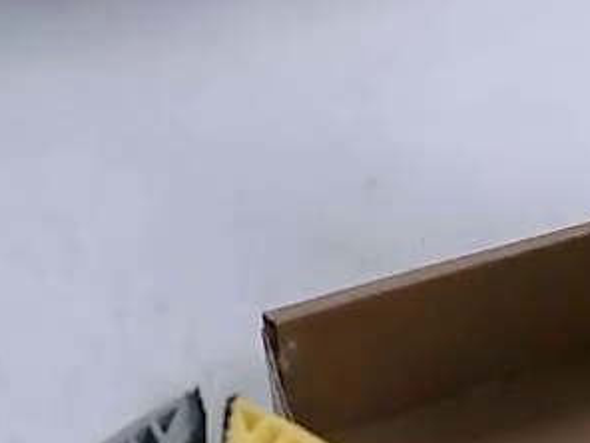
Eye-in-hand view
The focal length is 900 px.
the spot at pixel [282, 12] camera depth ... 385 mm
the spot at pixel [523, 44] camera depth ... 367 mm
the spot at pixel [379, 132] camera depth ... 329 mm
